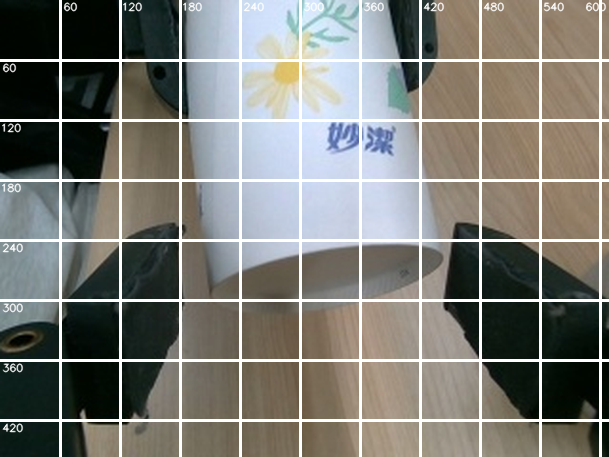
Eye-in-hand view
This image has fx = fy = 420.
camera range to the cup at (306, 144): 0.091 m.
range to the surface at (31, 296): 0.221 m.
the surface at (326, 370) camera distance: 0.198 m.
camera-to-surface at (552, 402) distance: 0.073 m.
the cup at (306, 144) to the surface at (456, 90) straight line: 0.242 m.
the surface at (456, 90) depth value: 0.294 m.
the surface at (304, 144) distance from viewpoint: 0.091 m.
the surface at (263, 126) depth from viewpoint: 0.093 m.
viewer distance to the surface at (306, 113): 0.092 m.
